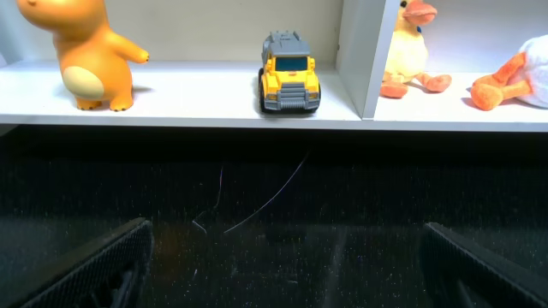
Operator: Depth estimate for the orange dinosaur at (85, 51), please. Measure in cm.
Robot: 27.0
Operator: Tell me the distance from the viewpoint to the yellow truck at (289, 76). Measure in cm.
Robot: 26.9
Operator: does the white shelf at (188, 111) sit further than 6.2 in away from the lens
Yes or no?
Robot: Yes
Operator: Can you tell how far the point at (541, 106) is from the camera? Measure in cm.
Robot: 30.4
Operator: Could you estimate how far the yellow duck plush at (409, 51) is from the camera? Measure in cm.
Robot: 33.2
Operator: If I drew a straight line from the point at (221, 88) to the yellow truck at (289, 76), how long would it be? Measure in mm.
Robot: 122
